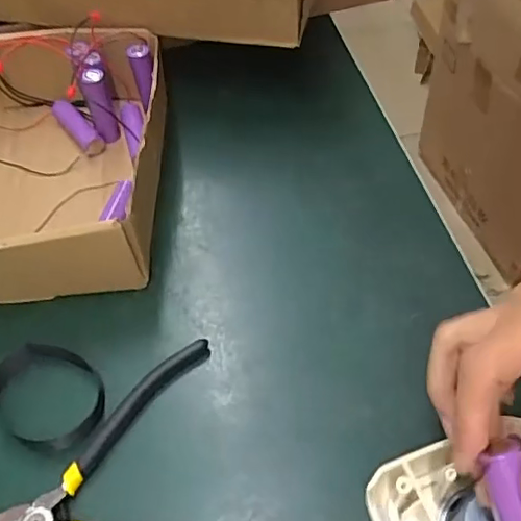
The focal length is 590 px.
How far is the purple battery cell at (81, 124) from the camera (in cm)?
50.9
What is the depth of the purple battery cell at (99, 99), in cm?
49.0
